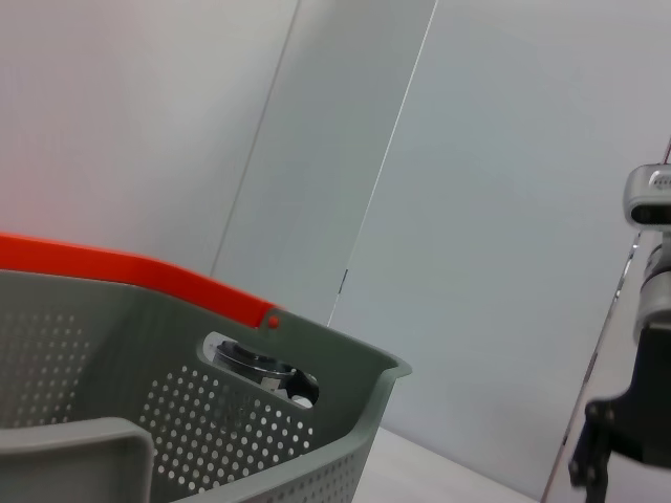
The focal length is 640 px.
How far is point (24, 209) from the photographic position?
45.9 cm

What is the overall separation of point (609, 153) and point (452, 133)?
21.6 cm

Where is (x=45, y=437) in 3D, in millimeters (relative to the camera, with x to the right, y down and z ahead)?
(-69, 45, 158)

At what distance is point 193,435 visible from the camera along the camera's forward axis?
1.666 ft

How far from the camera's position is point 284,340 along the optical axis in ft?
1.59

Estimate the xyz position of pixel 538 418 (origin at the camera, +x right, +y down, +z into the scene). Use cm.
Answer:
(28.8, 22.5, 88.7)

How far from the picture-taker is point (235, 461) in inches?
19.41

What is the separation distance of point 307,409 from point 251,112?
32.3 centimetres

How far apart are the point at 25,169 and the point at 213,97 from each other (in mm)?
198

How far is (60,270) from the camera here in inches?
18.14

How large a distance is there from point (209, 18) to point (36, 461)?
1.548ft

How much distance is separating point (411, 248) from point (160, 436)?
545mm

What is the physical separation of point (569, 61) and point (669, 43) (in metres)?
0.12

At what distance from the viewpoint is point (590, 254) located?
2.856 feet

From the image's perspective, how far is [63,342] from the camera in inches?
18.81

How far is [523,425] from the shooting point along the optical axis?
89.4 centimetres

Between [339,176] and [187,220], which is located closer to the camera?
[187,220]

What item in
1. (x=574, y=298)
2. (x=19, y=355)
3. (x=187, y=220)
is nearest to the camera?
(x=19, y=355)

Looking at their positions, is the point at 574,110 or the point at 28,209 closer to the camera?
the point at 28,209

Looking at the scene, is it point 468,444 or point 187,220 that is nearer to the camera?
point 187,220

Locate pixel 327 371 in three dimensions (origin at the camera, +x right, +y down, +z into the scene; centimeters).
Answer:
(-0.1, 8.5, 46.6)

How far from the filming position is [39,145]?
0.45 metres

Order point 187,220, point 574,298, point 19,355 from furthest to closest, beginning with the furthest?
point 574,298 → point 187,220 → point 19,355
